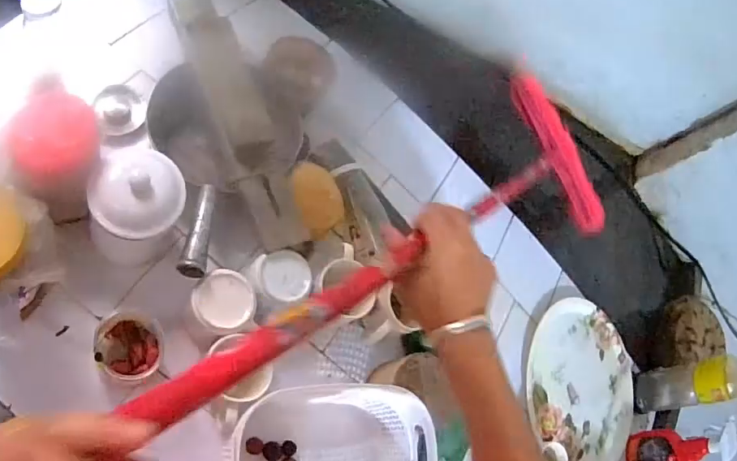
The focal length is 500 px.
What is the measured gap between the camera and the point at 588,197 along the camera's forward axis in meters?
0.89

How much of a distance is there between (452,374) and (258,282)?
246 mm

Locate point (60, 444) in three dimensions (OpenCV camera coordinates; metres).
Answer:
(-0.125, 0.085, 0.161)

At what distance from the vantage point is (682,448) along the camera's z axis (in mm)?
753

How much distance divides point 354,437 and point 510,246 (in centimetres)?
45.6

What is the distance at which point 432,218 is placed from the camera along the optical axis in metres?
0.43

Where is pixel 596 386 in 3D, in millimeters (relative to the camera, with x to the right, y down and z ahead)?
(454, 282, 865)

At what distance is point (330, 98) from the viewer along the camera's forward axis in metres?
0.77

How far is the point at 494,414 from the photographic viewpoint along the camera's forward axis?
36.6 cm

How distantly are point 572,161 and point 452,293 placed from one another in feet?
2.01

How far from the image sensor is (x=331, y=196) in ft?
2.08

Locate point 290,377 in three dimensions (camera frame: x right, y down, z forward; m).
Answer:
(-0.094, 0.177, 0.579)

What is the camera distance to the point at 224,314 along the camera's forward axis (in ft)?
1.64

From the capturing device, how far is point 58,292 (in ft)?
1.58

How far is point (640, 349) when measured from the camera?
0.97 meters
